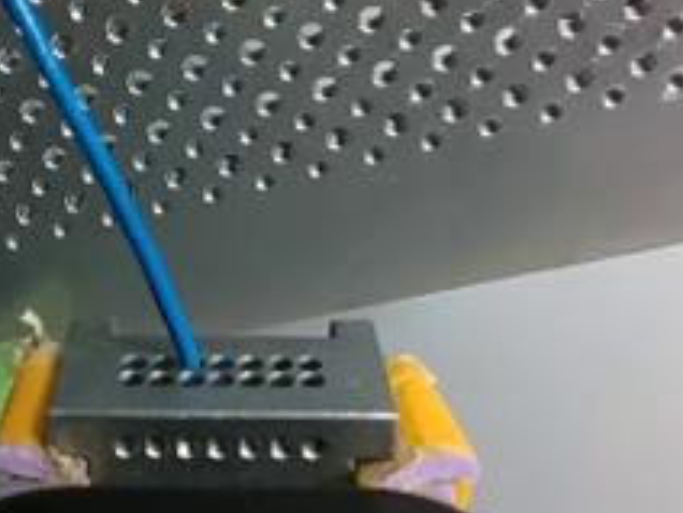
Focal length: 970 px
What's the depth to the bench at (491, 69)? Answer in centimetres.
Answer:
about 33.1cm
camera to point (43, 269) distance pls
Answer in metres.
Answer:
about 0.368m
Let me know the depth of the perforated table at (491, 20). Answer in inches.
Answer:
about 12.6in
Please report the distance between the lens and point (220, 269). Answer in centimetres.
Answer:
about 37.3cm
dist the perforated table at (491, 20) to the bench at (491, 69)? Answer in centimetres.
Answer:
about 1.8cm
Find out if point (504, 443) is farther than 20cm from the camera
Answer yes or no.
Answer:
yes
